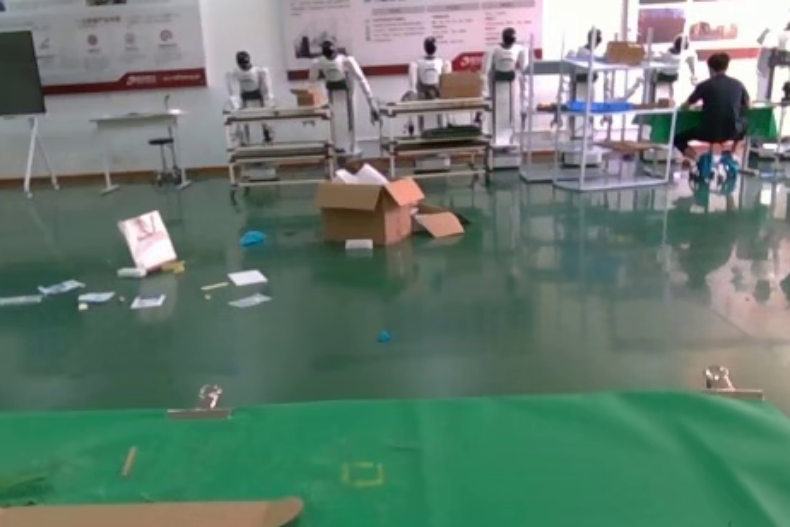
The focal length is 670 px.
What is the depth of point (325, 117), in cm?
635.3
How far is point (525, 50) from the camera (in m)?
6.476
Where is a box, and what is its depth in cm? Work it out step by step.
Position in the image: (356, 211)
Opposite edges: (322, 214), (409, 210)
Span in the image = √((409 − 322)² + (214 − 210)²) = 87 px
True span ≈ 57.0 cm
Depth = focal length × true span ÷ span in the image = 670 × 57.0 ÷ 87 = 439.0 cm
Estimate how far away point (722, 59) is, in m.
5.467
